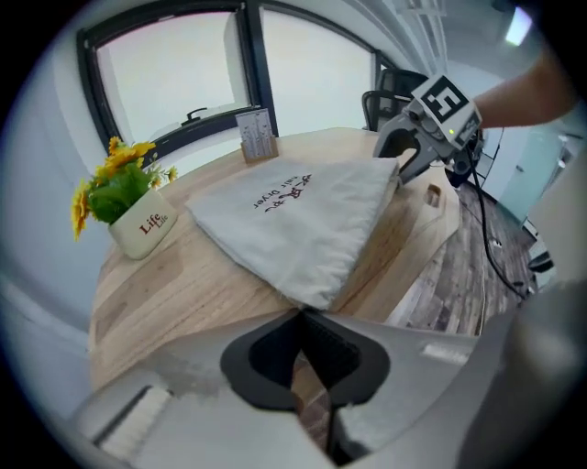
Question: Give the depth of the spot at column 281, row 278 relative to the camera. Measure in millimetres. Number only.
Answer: 125

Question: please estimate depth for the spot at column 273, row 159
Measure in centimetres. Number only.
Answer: 34.0

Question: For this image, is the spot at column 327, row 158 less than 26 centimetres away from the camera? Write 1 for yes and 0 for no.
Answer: 0

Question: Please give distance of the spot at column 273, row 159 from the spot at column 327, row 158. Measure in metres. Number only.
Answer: 0.145

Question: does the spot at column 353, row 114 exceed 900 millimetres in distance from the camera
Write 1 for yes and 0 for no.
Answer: 1

